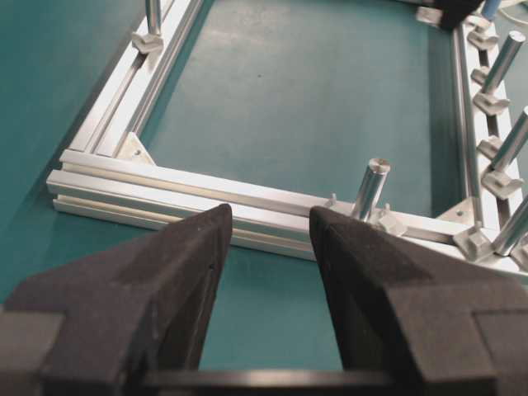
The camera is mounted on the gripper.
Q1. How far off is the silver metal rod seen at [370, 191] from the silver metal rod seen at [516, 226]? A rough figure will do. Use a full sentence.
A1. Measured in 3D, the distance from the silver metal rod seen at [516, 226] to the silver metal rod seen at [370, 191] is 0.09 m.

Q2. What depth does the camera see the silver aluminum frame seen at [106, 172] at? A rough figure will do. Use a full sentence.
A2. The camera's distance to the silver aluminum frame seen at [106, 172] comes out to 0.34 m.

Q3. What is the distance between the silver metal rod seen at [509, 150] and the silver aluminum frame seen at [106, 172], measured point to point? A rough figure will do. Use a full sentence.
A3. The silver metal rod seen at [509, 150] and the silver aluminum frame seen at [106, 172] sit about 0.27 m from each other.

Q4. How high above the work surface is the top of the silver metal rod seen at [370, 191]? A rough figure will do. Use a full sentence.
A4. Measured up from the work surface, the highest point of the silver metal rod seen at [370, 191] is at 0.08 m.

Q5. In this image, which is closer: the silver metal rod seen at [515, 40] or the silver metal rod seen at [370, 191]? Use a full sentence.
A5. Comparing the silver metal rod seen at [515, 40] with the silver metal rod seen at [370, 191], the nearer to the camera is the silver metal rod seen at [370, 191].

